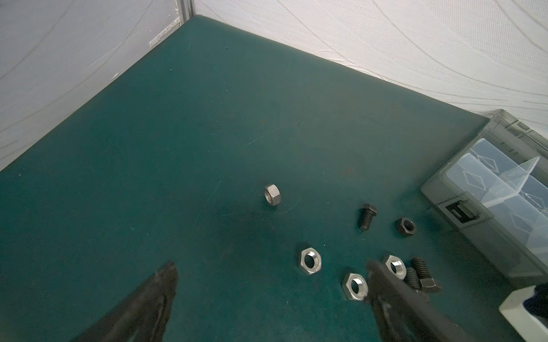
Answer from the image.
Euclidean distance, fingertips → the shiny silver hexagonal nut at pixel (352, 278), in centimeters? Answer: The shiny silver hexagonal nut at pixel (352, 278) is 16.5 centimetres away.
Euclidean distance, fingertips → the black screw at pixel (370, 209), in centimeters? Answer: The black screw at pixel (370, 209) is 21.1 centimetres away.
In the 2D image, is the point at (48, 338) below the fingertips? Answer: Yes.
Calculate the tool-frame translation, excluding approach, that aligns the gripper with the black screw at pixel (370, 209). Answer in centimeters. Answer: The sideways and vertical offset from the gripper's axis to the black screw at pixel (370, 209) is 13.5 centimetres right and 7.7 centimetres down.
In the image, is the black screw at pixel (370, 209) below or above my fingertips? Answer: The black screw at pixel (370, 209) appears above the fingertips in the image.
